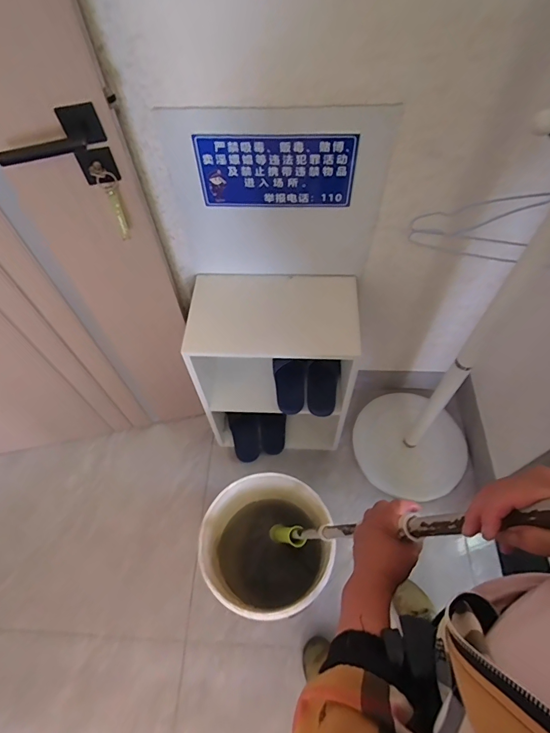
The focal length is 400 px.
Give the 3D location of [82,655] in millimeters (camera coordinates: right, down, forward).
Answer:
(-520, 782, 1100)

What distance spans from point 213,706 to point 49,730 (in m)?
0.418

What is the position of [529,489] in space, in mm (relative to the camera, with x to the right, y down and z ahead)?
(211, 102, 335)

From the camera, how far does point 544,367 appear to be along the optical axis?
1029 mm

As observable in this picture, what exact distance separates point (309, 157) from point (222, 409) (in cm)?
69.2

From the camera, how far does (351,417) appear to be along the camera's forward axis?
1.406 meters

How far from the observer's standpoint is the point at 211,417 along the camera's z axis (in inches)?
46.93

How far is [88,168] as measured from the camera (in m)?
0.640

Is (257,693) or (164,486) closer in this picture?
(257,693)

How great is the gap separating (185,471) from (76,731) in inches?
27.99

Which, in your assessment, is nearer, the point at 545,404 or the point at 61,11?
the point at 61,11

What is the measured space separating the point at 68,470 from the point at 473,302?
1.399 meters

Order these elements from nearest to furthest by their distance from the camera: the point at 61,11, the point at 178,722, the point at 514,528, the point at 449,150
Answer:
the point at 514,528
the point at 61,11
the point at 449,150
the point at 178,722

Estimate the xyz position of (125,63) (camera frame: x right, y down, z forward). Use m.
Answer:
(-0.235, -0.478, 0.636)

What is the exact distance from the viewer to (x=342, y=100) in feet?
2.161

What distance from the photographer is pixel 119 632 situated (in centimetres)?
113.0

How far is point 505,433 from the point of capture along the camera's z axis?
120.9 centimetres

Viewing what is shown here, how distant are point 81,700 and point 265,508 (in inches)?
26.59

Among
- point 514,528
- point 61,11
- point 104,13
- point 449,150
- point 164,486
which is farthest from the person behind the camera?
point 164,486

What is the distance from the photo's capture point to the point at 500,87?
59.6 cm

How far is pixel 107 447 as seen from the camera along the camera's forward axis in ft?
4.805

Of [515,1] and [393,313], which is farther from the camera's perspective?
[393,313]

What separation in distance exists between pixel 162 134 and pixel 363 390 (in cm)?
106.3
